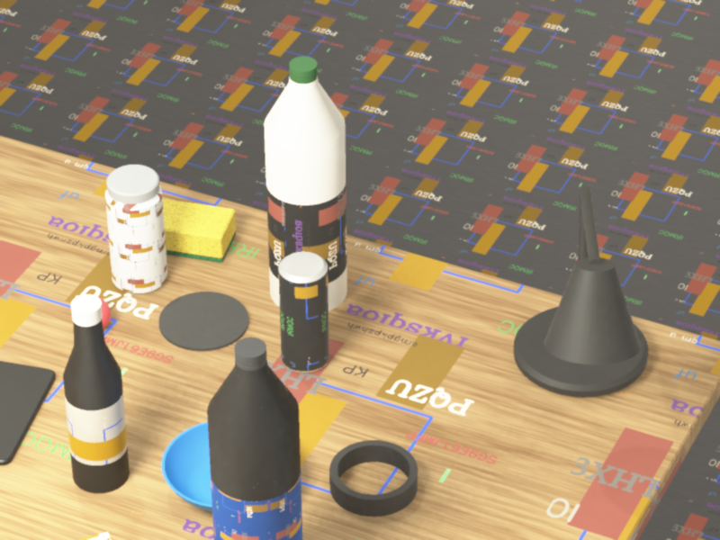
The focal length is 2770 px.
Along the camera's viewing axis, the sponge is 3.2 m out.
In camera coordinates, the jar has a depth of 3.1 m.
